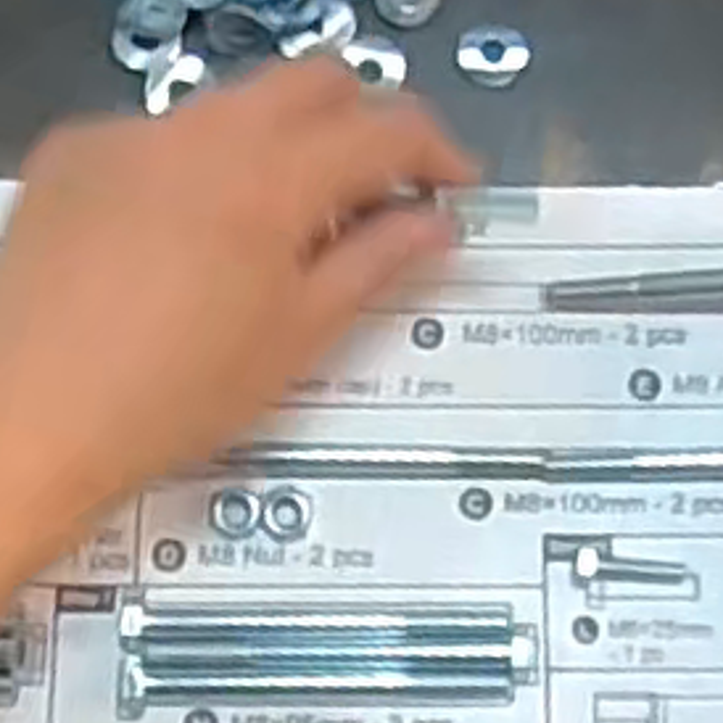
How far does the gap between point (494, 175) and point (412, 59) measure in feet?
0.138

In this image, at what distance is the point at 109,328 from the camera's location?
31.7 cm

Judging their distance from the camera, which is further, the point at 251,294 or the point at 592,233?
the point at 592,233

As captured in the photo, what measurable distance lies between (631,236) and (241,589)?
0.146 meters

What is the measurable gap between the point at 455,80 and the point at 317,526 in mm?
135

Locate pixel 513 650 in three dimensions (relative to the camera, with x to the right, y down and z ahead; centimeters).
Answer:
(4.0, 7.6, 40.9)

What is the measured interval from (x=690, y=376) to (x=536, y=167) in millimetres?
74

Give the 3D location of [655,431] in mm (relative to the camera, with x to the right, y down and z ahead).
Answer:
(81, 19, 421)

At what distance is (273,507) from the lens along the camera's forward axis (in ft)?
1.371

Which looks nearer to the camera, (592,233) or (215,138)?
(215,138)

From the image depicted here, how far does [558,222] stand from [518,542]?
9.0cm

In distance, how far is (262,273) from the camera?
0.330 meters

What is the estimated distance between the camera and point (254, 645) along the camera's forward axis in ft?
1.349

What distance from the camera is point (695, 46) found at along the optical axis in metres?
0.447

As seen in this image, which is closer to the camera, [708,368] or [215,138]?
[215,138]

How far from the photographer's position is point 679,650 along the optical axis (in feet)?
1.340

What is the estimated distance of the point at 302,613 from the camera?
0.413 m

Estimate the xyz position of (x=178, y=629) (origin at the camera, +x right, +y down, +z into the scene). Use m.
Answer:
(-0.048, 0.071, 0.412)

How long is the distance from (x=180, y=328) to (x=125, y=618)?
0.119 m

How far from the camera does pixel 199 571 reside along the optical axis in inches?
16.35

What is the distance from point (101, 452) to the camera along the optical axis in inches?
12.62
